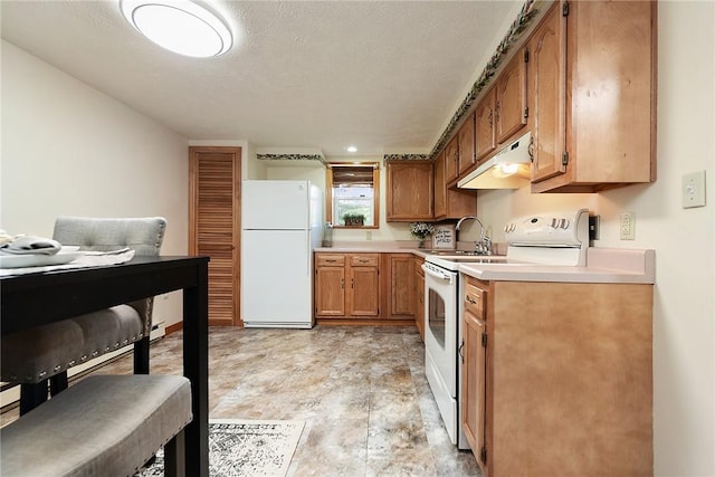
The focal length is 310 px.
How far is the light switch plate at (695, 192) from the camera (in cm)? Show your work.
Edge pixels: (694, 172), (694, 208)
Physical span ~ 11.6 cm
Span in the image = 208 - 172 = 36 px
Distance = focal length * physical span / span in the image = 310 * 11.6 / 36 = 99.9 cm
